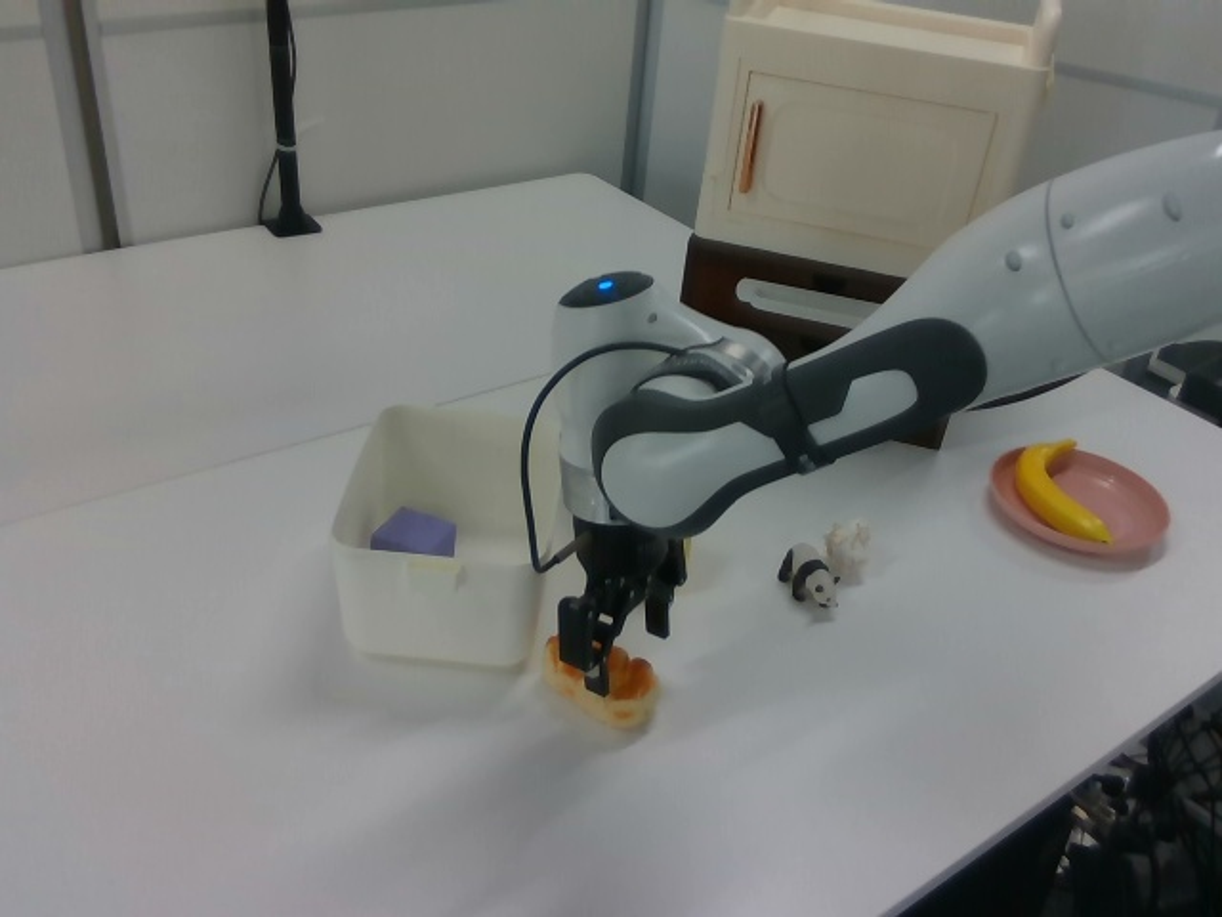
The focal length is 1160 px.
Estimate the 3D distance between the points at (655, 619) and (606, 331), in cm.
32.3
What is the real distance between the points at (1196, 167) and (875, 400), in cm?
19.7
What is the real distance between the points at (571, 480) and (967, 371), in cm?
33.2
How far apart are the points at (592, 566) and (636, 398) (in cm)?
21.4
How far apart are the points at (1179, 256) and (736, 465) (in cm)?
26.2
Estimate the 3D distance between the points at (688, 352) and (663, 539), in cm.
18.7
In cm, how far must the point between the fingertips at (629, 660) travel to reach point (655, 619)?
4.5
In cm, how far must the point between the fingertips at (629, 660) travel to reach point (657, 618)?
4.6
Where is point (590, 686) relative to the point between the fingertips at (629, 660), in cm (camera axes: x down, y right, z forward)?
1.5, -3.2, -4.1
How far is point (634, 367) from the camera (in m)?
0.811
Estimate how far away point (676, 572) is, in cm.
100.2
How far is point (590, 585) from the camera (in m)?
0.923
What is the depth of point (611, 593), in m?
0.924
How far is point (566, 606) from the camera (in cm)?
90.7
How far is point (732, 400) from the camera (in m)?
0.692
